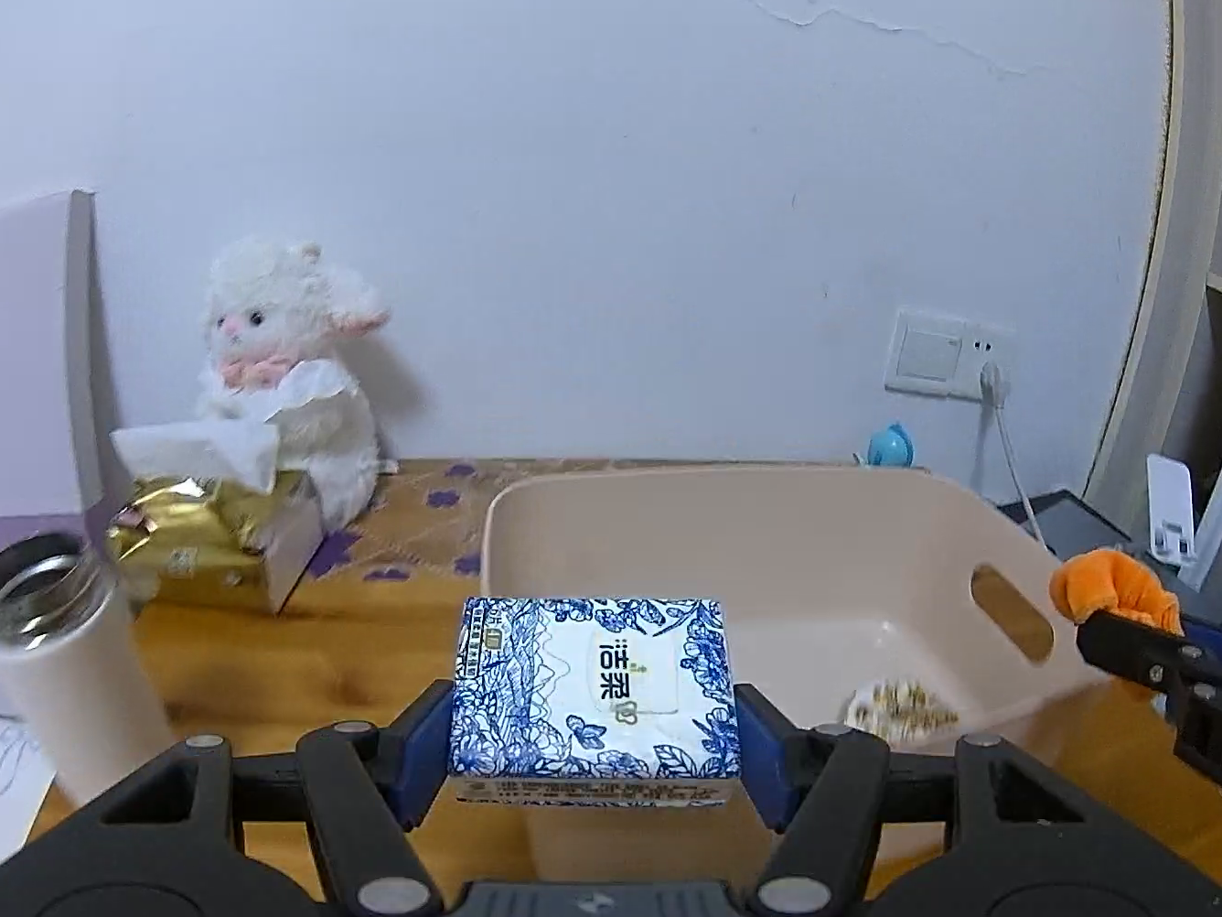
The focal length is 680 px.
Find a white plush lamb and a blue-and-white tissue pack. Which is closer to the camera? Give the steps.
White plush lamb: at (276, 318), depth ≈ 44.1 cm
Blue-and-white tissue pack: at (576, 697), depth ≈ 13.6 cm
Depths: 13.6 < 44.1
Answer: blue-and-white tissue pack
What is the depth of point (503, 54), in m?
0.452
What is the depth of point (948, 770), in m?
0.089
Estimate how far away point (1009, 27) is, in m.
0.457
